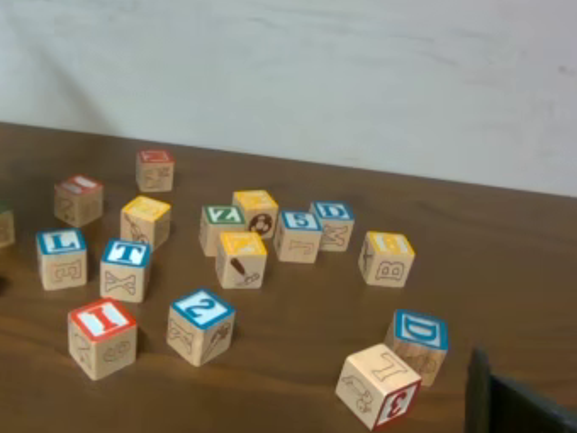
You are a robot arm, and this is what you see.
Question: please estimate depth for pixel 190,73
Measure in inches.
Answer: 22.7 in

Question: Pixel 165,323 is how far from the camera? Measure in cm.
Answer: 35.5 cm

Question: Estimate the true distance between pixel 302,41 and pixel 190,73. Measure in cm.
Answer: 11.9 cm

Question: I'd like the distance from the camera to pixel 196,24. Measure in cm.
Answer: 55.4 cm

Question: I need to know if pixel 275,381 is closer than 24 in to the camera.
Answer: yes

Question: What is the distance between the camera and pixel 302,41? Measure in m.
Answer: 0.570 m

